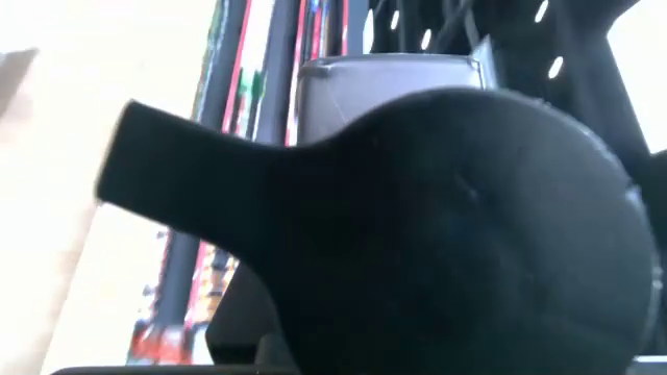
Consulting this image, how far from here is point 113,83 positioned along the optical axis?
0.638m

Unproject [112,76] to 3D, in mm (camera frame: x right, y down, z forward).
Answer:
(-422, -210, 645)

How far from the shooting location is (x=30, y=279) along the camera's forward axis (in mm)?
480

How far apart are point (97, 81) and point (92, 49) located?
0.077 metres

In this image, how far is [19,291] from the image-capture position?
47.3 cm

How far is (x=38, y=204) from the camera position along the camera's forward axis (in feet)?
1.710

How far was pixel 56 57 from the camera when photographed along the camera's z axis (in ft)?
2.046

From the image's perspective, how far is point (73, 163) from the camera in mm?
563

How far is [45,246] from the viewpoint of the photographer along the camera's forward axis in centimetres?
49.5

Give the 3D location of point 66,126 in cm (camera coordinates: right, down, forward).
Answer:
(-46.1, -10.3, 58.3)

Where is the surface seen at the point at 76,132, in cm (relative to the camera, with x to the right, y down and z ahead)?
(-44.4, -9.3, 58.5)

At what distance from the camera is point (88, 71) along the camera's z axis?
0.634 m

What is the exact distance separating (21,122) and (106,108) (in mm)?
124

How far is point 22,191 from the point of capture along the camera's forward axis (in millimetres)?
523

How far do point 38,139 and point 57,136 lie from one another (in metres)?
0.027
